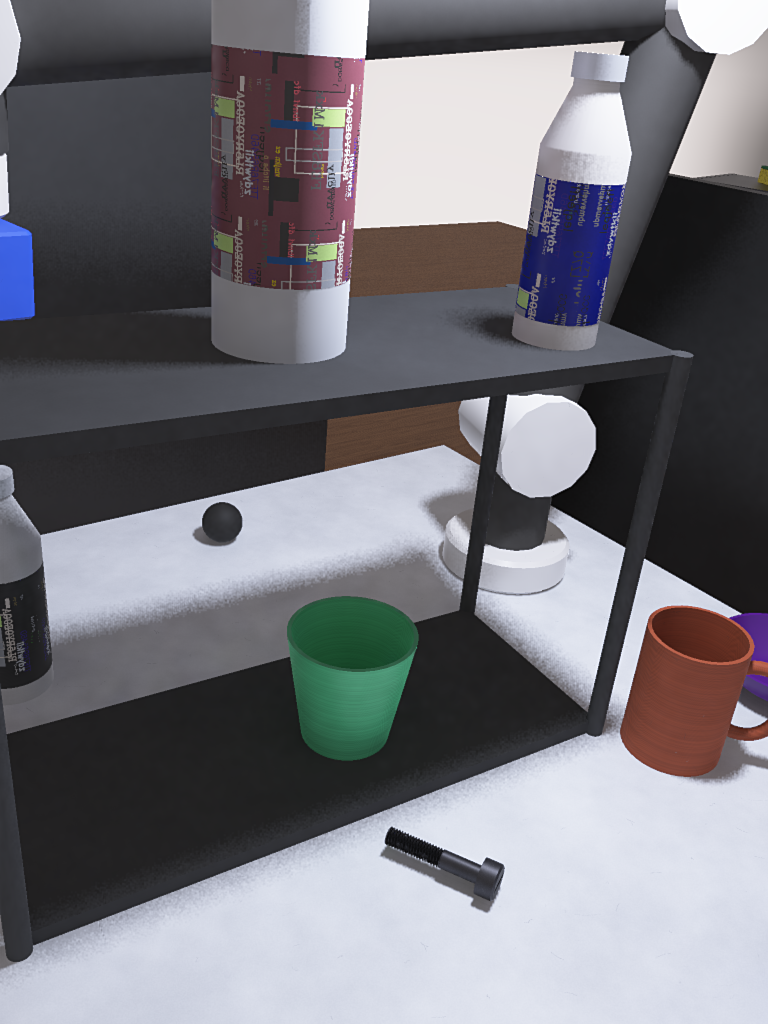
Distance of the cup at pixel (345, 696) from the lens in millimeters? 616
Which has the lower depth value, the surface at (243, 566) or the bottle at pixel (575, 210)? bottle at pixel (575, 210)
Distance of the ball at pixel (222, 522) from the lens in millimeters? 908
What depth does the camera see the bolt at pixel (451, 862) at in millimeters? 575
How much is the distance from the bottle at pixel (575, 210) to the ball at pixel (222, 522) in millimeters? 492
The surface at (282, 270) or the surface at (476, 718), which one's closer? surface at (282, 270)
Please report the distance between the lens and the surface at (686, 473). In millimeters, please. 1131
